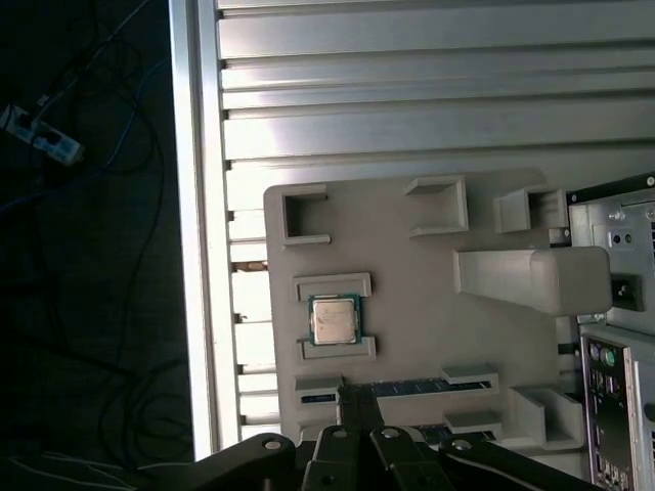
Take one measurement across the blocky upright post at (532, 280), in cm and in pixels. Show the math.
Actual size ≈ 2.8 cm
Endpoints: (531, 249), (534, 309)
Size in pixels = √((534 − 531)² + (309 − 249)²) = 60 px
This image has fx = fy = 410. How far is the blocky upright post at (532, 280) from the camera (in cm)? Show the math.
Depth = focal length × actual size ÷ size in pixels = 410 × 2.8 ÷ 60 = 19.1 cm
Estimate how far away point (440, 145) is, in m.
0.318
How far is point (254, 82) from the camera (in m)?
0.316
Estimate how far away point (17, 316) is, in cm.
112.7
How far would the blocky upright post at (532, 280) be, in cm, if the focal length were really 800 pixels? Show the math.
Depth = focal length × actual size ÷ size in pixels = 800 × 2.8 ÷ 60 = 37.3 cm
